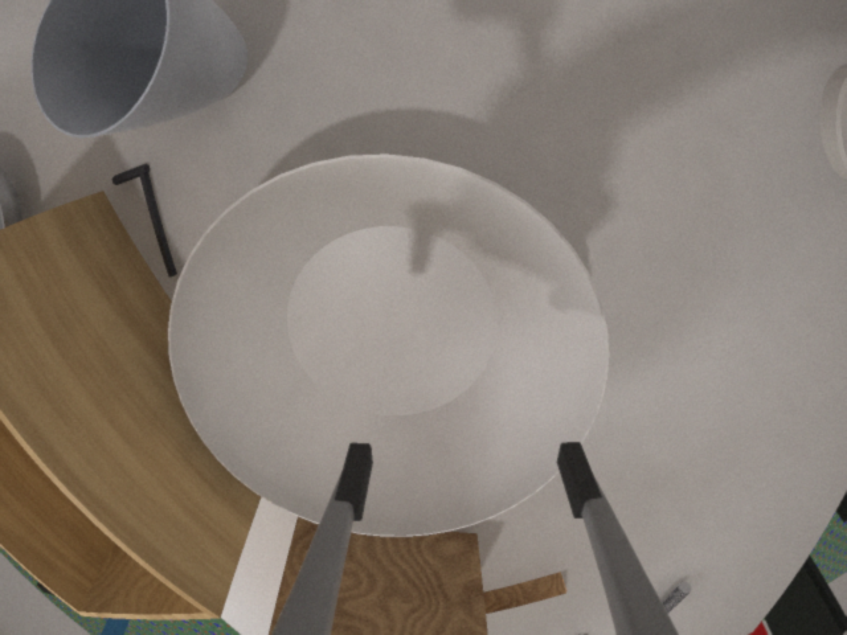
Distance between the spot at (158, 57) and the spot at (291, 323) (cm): 18.3
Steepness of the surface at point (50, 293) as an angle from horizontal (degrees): 90
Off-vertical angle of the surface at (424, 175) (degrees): 27
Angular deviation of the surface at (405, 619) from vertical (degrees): 0
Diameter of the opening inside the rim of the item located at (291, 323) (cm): 21.9
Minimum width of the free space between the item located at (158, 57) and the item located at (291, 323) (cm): 5.0
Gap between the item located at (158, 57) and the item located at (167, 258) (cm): 4.6
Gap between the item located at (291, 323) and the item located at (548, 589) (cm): 22.9
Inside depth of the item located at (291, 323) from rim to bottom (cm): 7.0
